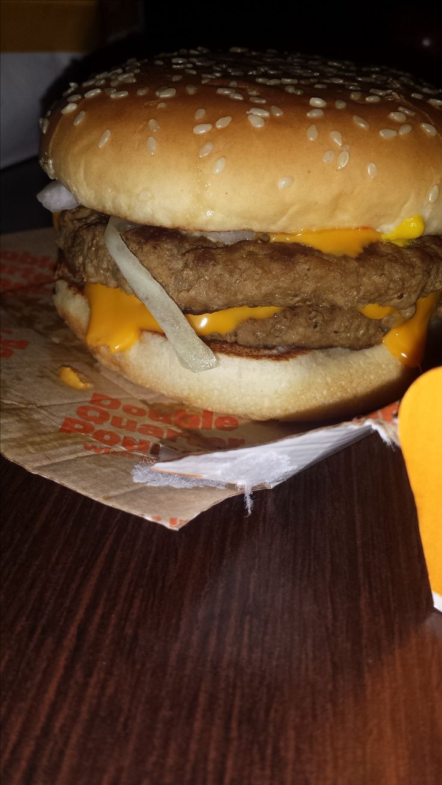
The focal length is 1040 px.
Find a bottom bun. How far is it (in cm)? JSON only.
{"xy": [255, 374], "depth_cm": 27.3}
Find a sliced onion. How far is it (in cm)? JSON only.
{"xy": [158, 301], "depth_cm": 26.5}
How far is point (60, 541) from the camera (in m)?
0.255
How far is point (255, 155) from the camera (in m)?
0.253
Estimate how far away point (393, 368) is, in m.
0.287
